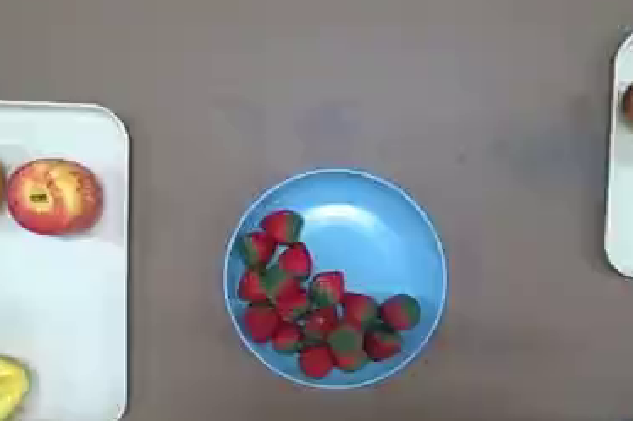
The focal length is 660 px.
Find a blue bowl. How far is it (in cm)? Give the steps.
Pixel: (366, 230)
Edge pixels: (224, 278), (445, 278)
Span in the image = 445 - 224 = 221 px
Actual span ≈ 19.9 cm
Depth = focal length * actual span / span in the image = 660 * 19.9 / 221 = 59.4 cm
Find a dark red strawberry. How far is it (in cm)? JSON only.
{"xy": [280, 225], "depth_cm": 57.5}
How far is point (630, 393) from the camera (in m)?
0.616
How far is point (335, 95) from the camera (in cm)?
58.8
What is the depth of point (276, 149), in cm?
59.5
